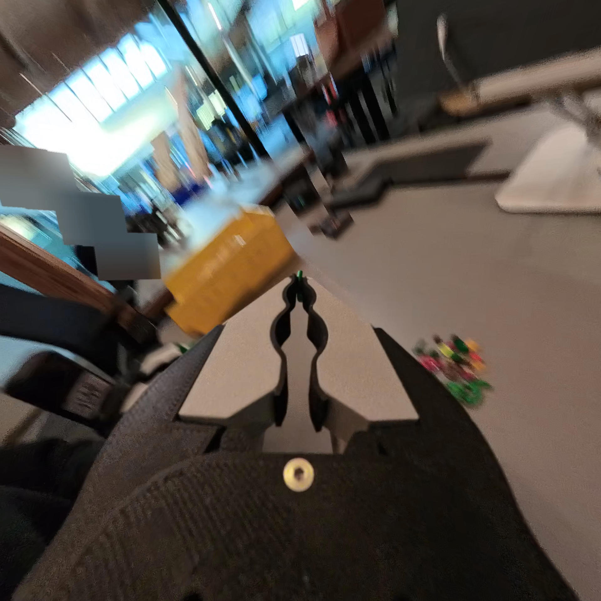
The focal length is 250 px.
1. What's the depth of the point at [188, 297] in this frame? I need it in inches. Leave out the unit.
18.7
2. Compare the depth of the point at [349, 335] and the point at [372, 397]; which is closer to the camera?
point at [372, 397]
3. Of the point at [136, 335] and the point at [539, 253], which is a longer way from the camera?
point at [136, 335]
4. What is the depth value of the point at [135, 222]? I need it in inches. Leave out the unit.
47.2
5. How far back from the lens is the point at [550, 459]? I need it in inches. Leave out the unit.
6.7
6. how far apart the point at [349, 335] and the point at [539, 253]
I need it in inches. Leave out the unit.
11.4
